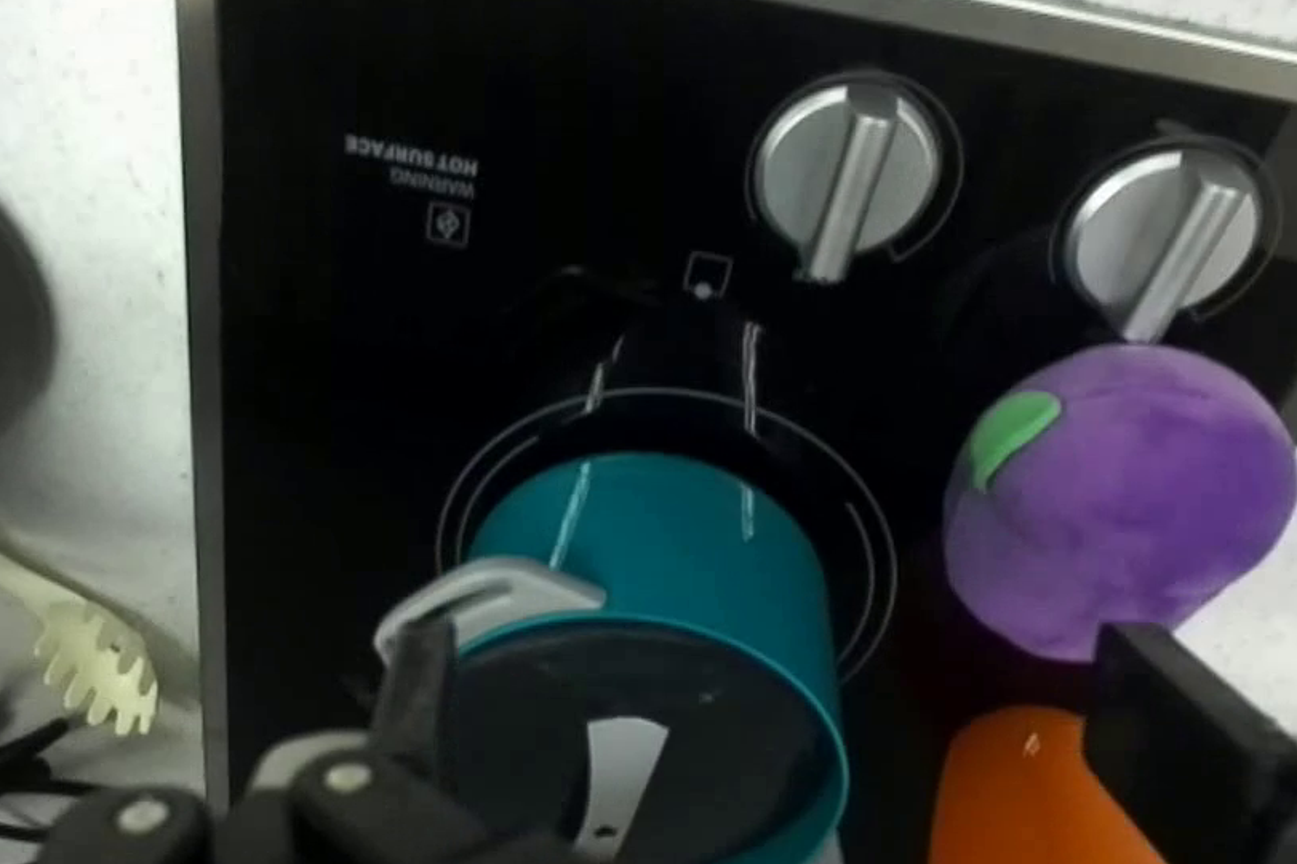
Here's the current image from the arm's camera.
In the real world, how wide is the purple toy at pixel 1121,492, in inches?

3.2 inches

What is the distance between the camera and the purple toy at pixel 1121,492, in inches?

10.1 inches

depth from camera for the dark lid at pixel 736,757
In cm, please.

28.6 centimeters

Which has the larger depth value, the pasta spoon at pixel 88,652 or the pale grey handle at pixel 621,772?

the pasta spoon

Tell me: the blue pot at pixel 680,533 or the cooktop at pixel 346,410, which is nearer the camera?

the blue pot

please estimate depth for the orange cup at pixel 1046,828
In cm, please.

33.1 centimeters

